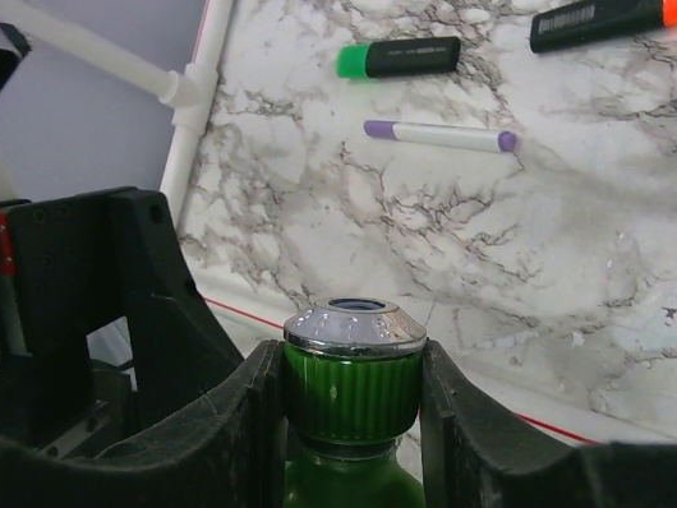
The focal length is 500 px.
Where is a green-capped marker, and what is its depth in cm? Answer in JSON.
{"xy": [399, 59], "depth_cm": 36.0}
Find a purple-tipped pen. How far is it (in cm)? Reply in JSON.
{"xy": [441, 135], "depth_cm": 33.7}
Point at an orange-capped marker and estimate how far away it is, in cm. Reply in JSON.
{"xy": [639, 13], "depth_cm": 26.0}
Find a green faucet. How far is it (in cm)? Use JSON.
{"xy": [345, 497], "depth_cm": 11.6}
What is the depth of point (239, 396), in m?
0.095
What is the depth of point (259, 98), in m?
0.484
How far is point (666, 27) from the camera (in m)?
0.260
